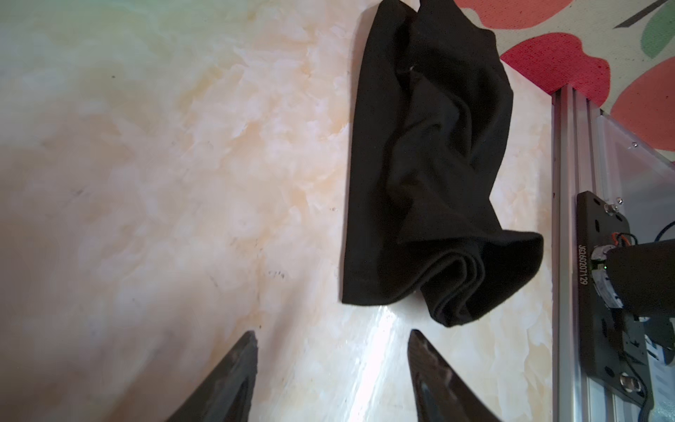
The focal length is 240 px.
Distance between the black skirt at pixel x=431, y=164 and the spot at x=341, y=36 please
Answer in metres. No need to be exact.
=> 0.17 metres
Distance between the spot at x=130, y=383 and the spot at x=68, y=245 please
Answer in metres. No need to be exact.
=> 0.08 metres
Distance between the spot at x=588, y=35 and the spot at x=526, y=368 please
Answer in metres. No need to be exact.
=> 0.44 metres
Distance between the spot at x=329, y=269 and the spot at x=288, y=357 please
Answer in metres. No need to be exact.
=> 0.06 metres
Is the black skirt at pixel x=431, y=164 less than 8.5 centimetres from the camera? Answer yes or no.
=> No
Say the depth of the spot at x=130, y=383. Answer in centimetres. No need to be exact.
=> 12 centimetres
